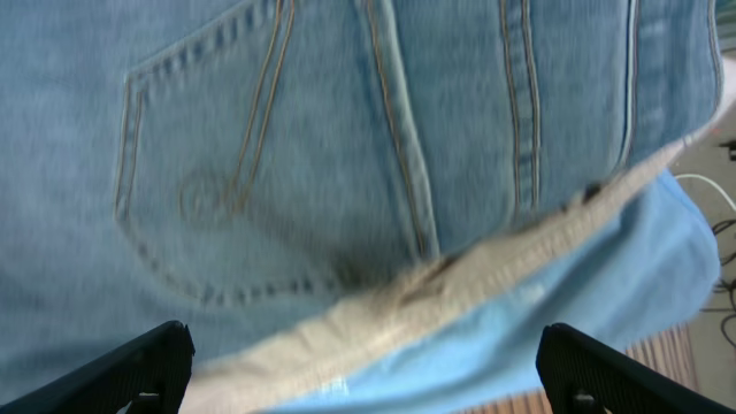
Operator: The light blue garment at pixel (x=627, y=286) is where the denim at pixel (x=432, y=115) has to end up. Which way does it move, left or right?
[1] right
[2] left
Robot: 1
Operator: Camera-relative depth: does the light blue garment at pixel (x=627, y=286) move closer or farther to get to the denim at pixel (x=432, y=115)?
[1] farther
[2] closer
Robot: 2
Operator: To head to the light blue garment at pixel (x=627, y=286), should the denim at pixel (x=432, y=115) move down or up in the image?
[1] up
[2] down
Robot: 2
